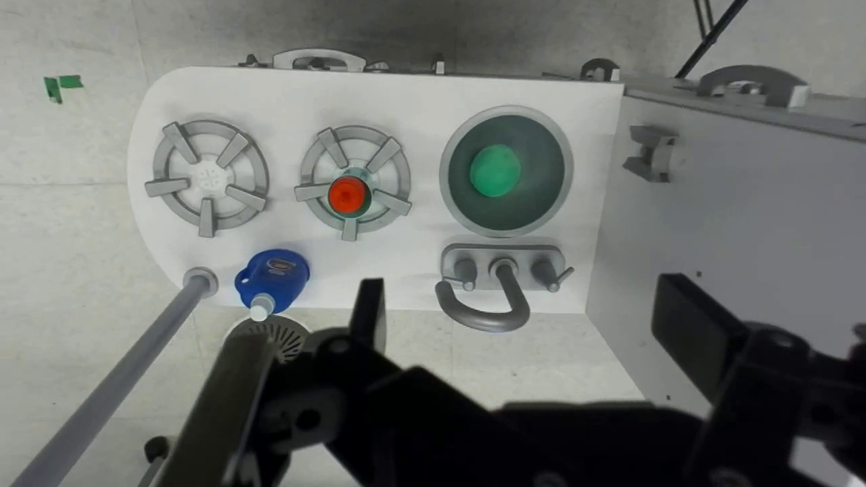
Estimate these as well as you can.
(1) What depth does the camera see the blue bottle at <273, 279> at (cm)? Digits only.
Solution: 59.5
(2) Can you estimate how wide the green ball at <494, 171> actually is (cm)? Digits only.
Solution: 6.2
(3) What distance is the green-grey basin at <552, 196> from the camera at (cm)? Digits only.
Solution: 62.3
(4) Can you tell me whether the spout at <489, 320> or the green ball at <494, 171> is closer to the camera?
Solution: spout
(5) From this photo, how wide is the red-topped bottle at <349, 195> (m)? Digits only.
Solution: 0.048
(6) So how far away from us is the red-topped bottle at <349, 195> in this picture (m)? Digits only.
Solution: 0.564
